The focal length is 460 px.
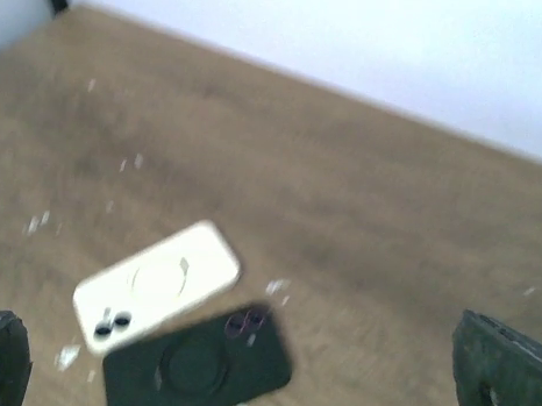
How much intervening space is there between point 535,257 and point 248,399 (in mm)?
297

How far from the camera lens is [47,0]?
0.799m

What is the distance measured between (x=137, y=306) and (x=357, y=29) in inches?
15.33

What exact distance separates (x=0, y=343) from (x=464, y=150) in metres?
0.534

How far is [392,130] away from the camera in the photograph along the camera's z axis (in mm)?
558

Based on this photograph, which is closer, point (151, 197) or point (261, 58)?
point (151, 197)

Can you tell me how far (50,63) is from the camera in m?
0.676

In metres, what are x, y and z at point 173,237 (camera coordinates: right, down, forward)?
(-0.099, 0.035, 0.457)

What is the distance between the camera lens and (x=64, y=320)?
1.372 ft

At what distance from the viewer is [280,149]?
545 millimetres

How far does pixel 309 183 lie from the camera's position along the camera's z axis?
1.678 feet

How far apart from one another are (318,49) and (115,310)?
397 millimetres

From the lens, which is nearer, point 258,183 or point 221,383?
point 221,383

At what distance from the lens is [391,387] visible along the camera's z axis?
37.9 cm

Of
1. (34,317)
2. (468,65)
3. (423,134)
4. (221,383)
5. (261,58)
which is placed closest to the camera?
(221,383)

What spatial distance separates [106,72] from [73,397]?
46.2 centimetres

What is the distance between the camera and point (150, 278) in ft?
1.407

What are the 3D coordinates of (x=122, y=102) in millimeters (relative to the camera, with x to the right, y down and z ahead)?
(-206, -139, 609)

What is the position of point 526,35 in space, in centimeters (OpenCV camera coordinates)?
(24.0, -15.8, 43.6)

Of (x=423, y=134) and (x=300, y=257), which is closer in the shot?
(x=300, y=257)

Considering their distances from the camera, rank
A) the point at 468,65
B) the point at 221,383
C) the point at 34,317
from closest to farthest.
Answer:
the point at 221,383 < the point at 34,317 < the point at 468,65

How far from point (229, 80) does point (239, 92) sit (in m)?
0.029

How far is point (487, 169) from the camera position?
0.515 meters
